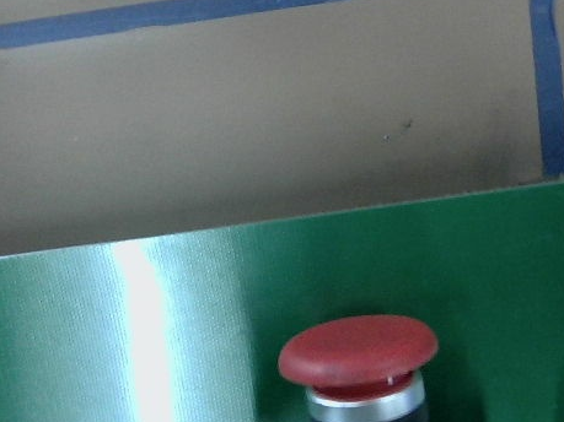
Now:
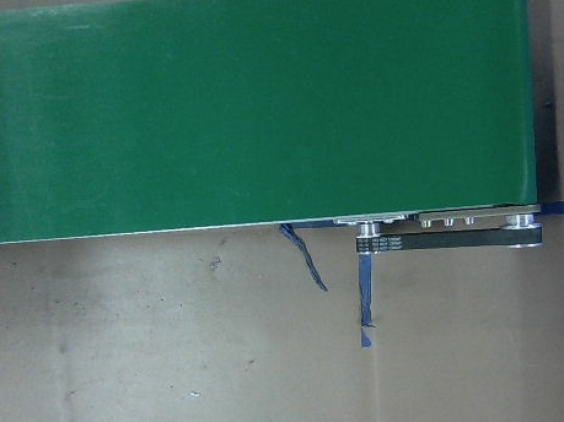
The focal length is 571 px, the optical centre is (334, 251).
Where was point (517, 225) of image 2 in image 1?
out of view
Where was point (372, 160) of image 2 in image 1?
out of view
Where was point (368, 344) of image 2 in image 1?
out of view
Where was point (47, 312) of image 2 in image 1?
out of view
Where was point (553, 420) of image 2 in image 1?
out of view
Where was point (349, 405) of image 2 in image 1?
out of view
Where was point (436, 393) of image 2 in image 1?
out of view
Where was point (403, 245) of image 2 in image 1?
out of view
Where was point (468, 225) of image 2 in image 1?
out of view
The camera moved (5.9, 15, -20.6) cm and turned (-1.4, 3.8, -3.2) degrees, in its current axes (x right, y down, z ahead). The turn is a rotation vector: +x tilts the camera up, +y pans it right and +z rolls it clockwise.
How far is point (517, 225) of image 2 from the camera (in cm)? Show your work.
In image 1: out of view, so can't triangulate
Depth ≈ 37.2 cm
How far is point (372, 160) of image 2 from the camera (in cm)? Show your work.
In image 1: out of view, so can't triangulate
Depth ≈ 37.2 cm
